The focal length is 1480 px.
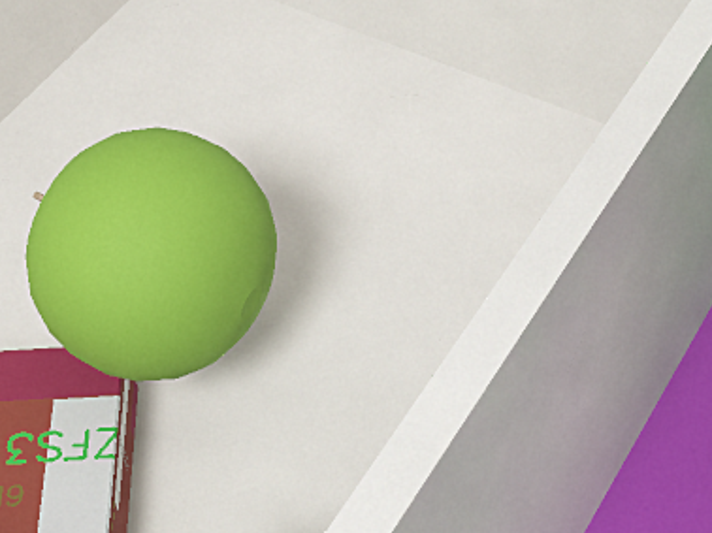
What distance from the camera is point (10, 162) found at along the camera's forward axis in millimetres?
593

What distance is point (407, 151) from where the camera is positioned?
0.585m

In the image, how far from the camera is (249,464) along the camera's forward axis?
0.498 m

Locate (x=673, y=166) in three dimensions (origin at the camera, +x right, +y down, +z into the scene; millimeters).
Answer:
(84, -26, 388)

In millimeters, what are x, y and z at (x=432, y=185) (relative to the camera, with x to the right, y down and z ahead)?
(30, -31, 573)

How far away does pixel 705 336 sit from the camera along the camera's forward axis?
52.4 centimetres

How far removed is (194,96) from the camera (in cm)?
61.1

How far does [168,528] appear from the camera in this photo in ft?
1.590

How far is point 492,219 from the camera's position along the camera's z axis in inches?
22.05

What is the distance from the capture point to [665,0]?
526 millimetres

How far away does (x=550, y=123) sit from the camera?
590mm
